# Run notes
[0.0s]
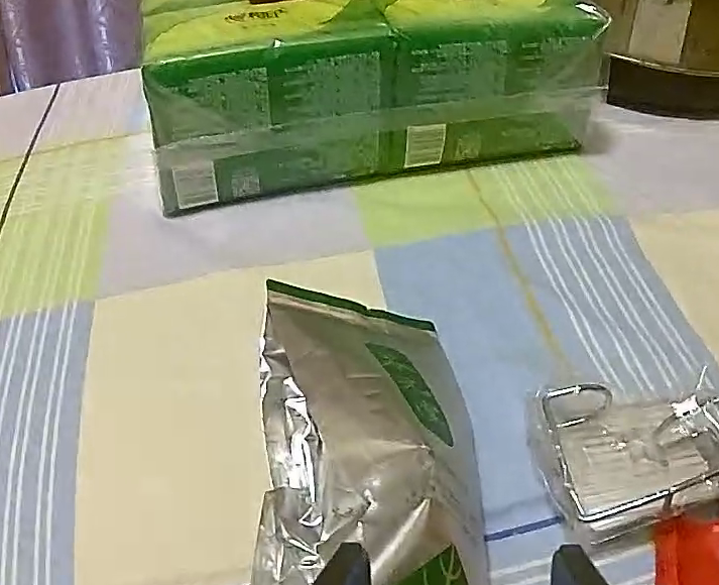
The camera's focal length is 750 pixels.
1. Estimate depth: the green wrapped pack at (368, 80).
about 15.4 inches
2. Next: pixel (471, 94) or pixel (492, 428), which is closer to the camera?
pixel (492, 428)
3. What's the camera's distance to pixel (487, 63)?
about 15.8 inches
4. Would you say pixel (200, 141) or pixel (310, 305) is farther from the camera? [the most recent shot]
pixel (200, 141)
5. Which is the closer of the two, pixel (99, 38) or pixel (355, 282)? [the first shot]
pixel (355, 282)
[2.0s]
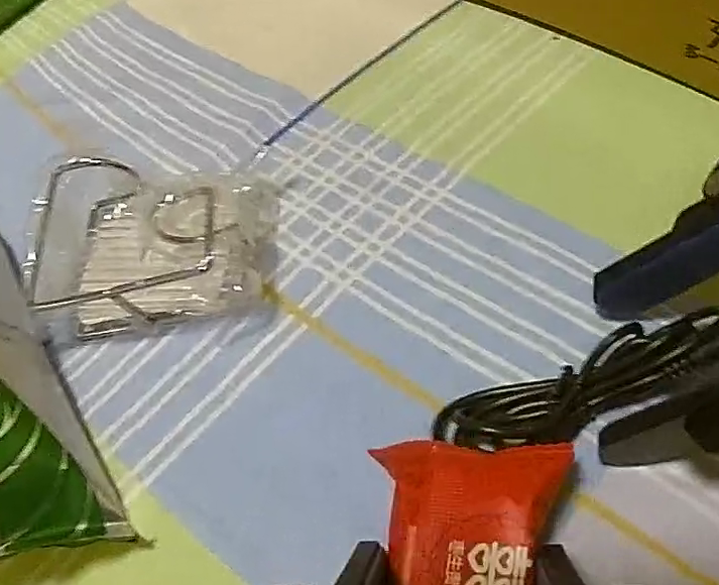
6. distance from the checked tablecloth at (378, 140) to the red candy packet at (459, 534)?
about 6.5 inches
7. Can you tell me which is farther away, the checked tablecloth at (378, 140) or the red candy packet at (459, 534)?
the checked tablecloth
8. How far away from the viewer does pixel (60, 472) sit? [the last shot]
about 7.7 inches
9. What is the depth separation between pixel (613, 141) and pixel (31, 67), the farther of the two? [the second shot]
about 4.4 inches
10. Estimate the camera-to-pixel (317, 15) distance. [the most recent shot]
about 13.2 inches
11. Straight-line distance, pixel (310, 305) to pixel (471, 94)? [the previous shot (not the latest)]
about 7.1 inches
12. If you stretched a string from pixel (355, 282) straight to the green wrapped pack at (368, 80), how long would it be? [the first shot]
about 4.3 inches
